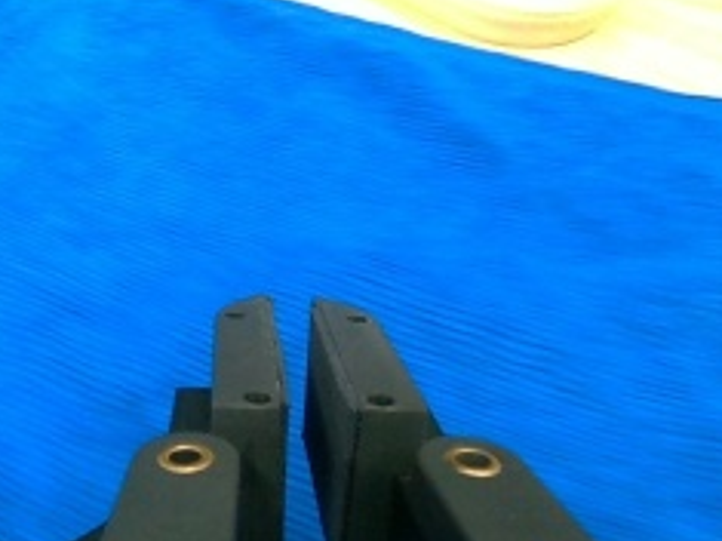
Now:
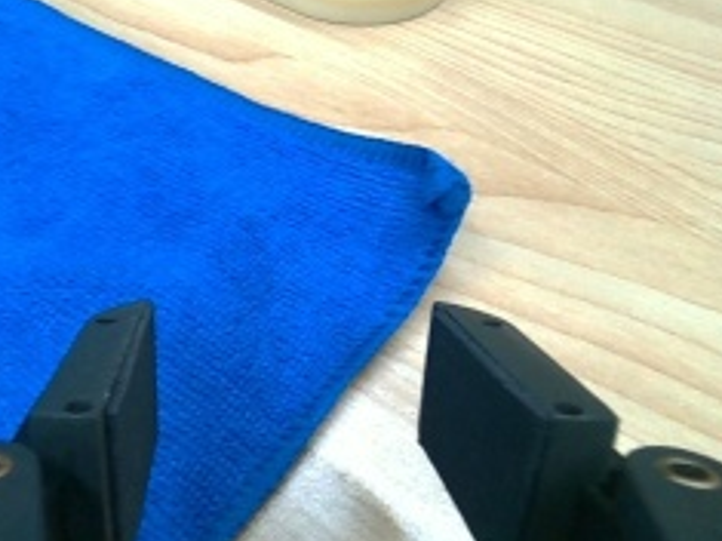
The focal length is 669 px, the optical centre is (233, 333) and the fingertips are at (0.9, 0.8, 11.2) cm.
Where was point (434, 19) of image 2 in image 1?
[595, 44]
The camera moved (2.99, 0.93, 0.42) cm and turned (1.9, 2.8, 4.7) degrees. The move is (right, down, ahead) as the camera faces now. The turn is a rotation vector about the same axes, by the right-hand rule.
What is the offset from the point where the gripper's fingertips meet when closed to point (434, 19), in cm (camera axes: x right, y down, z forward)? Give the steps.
In image 1: (595, 44)
Lens distortion: small
Without the rotation = (595, 44) rotated by (-1.9, -2.8, -4.7) degrees = (526, 50)
Disparity in x = 526 - 434 = 92 px
Pixels from centre = 526 - 233 = 293 px
Depth = (focal length * move right - pixels from centre * move ahead) / disparity = (669 * 2.99 - 293 * 0.42) / 92 = (2000.31 - 123.06) / 92 = 1877.25 / 92 = 20.4 cm
Right of the camera = (x - centre x) * depth / focal length = (434 - 233) * 20.4 / 669 = 6.1 cm
Down from the camera = (y - centre y) * depth / focal length = (19 - 333) * 20.4 / 669 = -9.6 cm
Offset = (right, down, depth) - fingertips = (6.1, -9.6, 20.4) - (0.9, 0.8, 11.2) = (5.2, -10.4, 9.2) cm
Would the fingertips close on that exact spot? no
